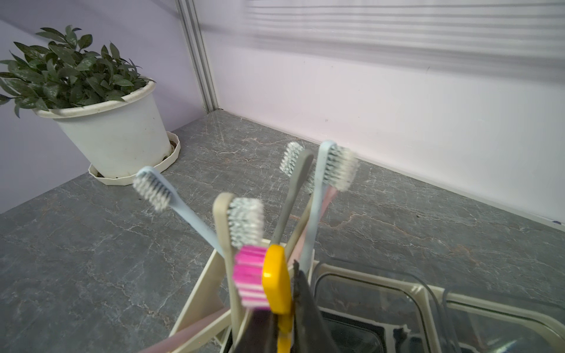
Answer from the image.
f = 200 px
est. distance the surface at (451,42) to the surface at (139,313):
49cm
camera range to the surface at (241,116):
60cm
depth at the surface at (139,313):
22cm
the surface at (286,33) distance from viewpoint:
39cm
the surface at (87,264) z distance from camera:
26cm
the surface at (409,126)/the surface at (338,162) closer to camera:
the surface at (338,162)
